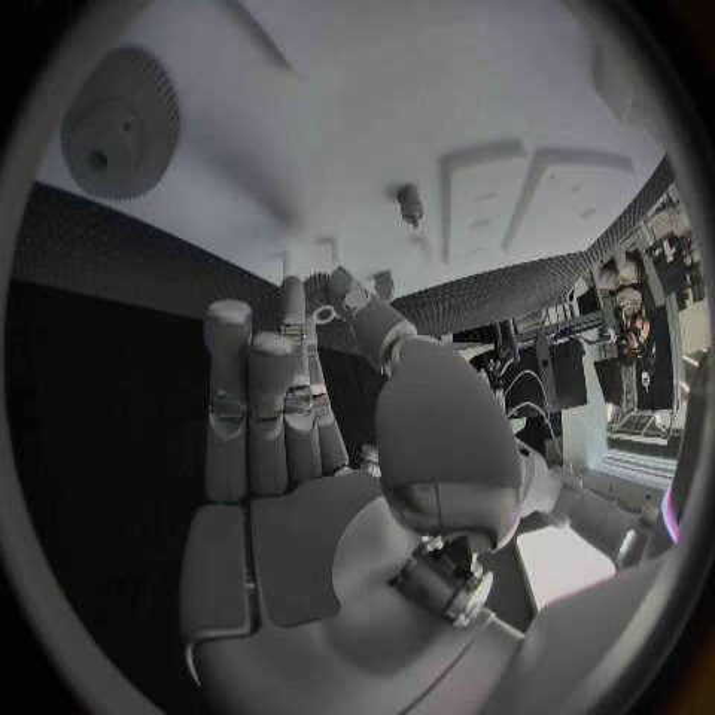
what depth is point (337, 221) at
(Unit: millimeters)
126 mm
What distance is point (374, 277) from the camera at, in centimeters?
20.8 cm
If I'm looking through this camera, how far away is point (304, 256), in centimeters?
15.7 cm
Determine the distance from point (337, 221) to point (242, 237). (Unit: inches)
2.6 in
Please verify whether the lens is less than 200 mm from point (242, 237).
yes
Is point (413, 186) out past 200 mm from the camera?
no
